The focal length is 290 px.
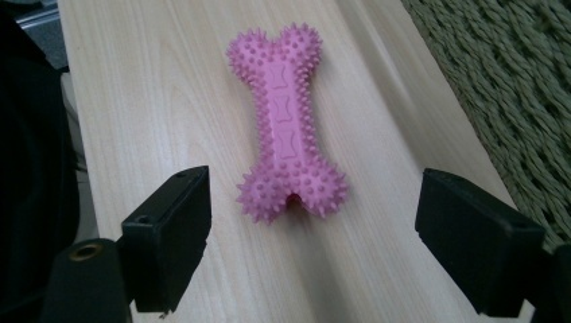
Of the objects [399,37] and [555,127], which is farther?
[399,37]

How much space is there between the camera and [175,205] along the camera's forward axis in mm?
73

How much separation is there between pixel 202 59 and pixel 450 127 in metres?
0.170

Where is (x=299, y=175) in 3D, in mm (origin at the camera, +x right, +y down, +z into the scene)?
(7, 7, 149)

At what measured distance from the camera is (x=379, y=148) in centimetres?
18.0

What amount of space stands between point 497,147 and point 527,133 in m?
0.021

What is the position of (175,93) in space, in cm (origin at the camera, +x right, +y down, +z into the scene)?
(-7.4, -4.6, 19.8)

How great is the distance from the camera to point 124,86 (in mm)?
202

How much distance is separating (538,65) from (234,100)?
0.159 metres

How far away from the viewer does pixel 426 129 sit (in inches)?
7.15

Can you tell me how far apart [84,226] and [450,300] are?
28.9 centimetres

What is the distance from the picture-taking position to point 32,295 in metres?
0.218

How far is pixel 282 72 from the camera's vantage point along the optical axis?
168 millimetres

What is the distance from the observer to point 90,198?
0.270 meters

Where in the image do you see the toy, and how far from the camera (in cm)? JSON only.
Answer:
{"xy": [287, 124], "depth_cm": 15.8}

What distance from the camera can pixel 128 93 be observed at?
0.657 ft

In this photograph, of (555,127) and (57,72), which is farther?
(57,72)

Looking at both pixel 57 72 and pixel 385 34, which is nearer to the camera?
pixel 385 34
